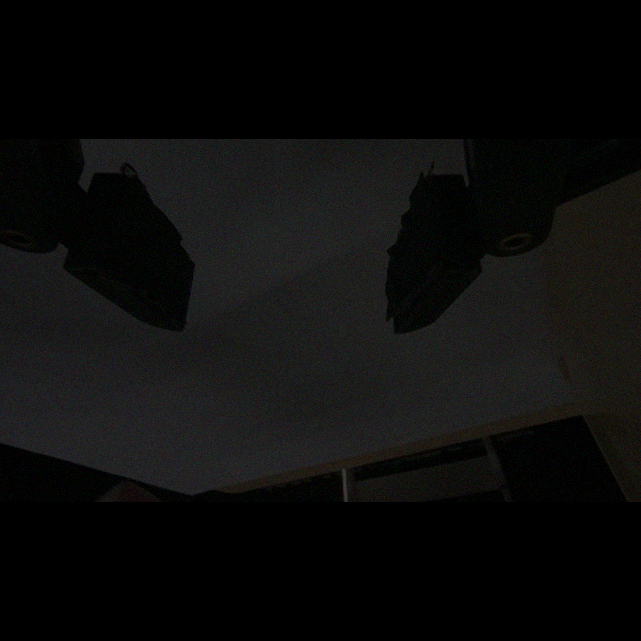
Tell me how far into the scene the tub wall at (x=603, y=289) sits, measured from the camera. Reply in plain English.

In this image, the depth of the tub wall at (x=603, y=289) is roughly 5.8 inches.

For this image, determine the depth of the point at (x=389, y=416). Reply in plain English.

The photo places the point at (x=389, y=416) at a depth of 15.3 inches.

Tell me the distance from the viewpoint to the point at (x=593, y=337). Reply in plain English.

The distance from the camera to the point at (x=593, y=337) is 6.9 inches.

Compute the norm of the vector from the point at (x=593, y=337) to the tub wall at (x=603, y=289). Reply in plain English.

The estimated distance from the tub wall at (x=603, y=289) to the point at (x=593, y=337) is 1.6 inches.

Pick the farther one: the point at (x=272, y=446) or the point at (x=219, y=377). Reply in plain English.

Of the point at (x=272, y=446) and the point at (x=219, y=377), the more remote from the camera is the point at (x=272, y=446).

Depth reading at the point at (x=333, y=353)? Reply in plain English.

The distance between the lens and the point at (x=333, y=353) is 11.6 inches.

